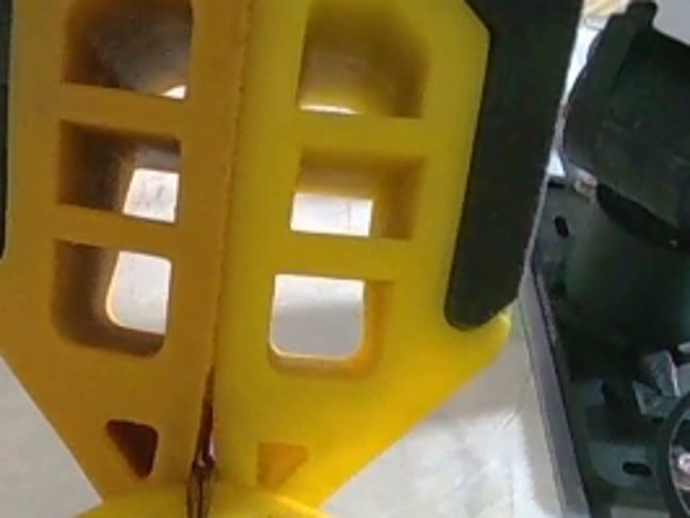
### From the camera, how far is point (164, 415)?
Close to 9.0 cm.

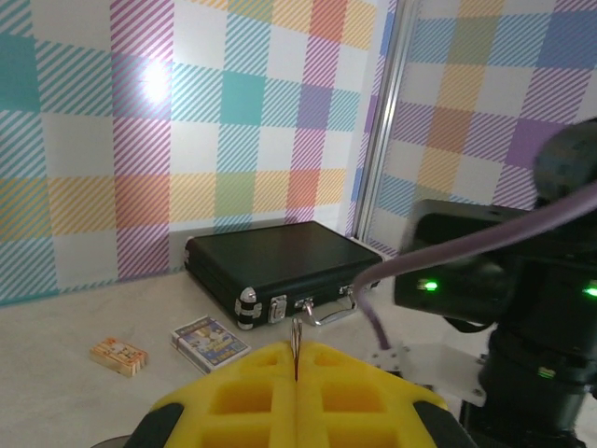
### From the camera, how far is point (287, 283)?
Close to 52.4 cm.

